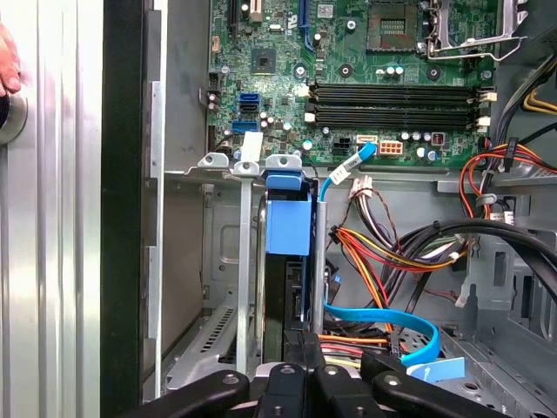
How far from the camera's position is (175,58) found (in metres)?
0.239

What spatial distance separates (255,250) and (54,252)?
0.281 metres

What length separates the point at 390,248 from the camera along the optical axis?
27.9cm

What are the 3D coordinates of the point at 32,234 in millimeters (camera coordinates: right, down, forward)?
(-254, 22, 351)

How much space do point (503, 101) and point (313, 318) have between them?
0.882 ft

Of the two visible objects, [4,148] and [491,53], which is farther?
[4,148]

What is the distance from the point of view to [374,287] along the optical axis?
0.255m

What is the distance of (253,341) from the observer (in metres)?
0.179

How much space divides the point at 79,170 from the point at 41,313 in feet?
0.513

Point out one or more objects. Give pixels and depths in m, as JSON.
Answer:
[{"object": "disk", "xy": [287, 288], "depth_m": 0.176}]

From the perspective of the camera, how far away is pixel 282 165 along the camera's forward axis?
0.549 ft

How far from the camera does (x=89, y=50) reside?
339 mm

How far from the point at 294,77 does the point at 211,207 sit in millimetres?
143

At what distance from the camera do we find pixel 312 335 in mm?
152

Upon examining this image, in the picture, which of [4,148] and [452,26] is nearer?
[452,26]

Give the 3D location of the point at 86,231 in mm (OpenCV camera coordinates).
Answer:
(-196, 18, 349)

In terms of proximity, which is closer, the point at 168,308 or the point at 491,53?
the point at 168,308

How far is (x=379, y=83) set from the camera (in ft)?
0.992
